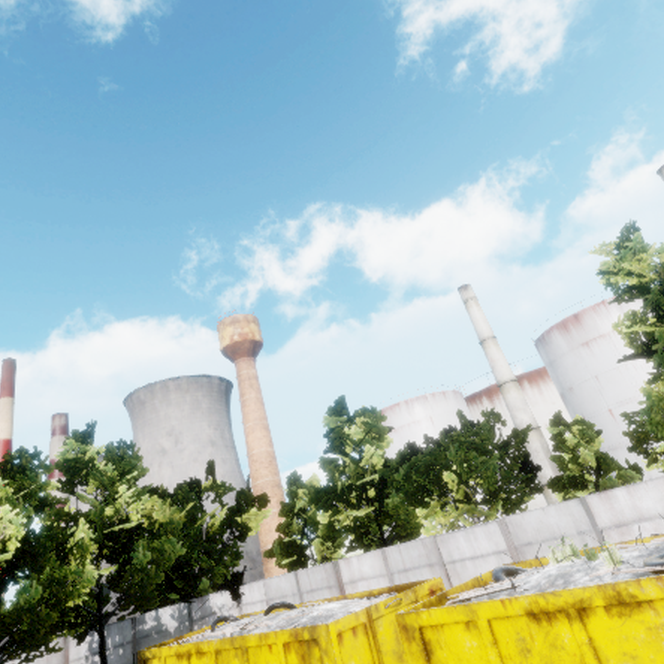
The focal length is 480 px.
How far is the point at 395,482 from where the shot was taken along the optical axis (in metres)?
24.3

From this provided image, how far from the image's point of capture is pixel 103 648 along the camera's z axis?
19.3 meters

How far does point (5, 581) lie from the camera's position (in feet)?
47.7

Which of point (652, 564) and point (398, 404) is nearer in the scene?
point (652, 564)

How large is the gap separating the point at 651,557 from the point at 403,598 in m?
7.54

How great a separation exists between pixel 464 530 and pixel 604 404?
3062 centimetres

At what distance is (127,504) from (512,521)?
47.7ft

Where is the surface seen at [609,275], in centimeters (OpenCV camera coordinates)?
(1020, -213, 1782)

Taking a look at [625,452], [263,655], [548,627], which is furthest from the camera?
[625,452]

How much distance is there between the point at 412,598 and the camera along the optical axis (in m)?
15.1

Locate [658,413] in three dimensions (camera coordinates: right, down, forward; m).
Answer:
(11.46, 2.78, 17.53)

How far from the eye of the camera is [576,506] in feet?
51.8

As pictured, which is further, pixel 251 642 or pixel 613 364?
pixel 613 364

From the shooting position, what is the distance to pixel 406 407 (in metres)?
58.2

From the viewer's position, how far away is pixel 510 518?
17256mm

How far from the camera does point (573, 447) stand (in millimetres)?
26605

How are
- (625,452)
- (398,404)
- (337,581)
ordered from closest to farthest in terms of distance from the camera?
(337,581) → (625,452) → (398,404)

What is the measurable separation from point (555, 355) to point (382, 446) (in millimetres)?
28355

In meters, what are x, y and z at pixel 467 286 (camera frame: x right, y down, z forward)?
(14.79, -5.18, 52.73)

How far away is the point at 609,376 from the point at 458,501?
28.6 meters

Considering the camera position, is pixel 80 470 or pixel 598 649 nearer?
pixel 598 649

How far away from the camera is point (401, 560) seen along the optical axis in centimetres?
2031

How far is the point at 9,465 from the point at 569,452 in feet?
83.7
